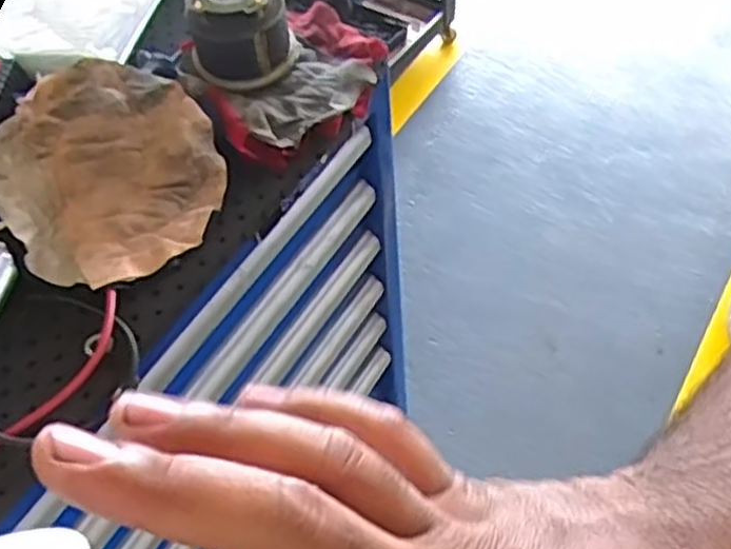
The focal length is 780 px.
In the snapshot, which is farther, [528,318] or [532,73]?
[532,73]

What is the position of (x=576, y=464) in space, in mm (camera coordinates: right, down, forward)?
(402, 361, 1473)

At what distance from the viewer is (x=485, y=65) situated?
6.870 ft

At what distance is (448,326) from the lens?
5.227 ft

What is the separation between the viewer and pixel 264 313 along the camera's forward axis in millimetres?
671

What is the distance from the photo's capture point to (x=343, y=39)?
65.3 cm

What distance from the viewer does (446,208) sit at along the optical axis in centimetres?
177.5

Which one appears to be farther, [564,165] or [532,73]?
[532,73]

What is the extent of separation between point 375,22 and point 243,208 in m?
1.67

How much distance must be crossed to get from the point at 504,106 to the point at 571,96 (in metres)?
0.17

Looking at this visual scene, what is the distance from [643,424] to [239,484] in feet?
4.84

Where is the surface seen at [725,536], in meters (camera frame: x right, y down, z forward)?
(0.089, 0.065, 0.191)

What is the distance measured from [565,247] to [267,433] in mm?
1587

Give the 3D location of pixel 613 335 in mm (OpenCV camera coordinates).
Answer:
(506, 125, 1571)

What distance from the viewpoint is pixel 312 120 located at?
0.59 m

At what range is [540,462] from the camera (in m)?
1.48

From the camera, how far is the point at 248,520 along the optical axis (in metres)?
0.17

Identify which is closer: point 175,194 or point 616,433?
point 175,194

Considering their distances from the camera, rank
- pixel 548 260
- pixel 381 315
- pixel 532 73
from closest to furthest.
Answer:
pixel 381 315, pixel 548 260, pixel 532 73

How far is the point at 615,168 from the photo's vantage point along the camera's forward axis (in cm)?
183.4

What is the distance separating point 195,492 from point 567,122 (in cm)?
186.8

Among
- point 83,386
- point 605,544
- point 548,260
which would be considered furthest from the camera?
point 548,260

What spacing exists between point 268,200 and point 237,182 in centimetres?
2.7
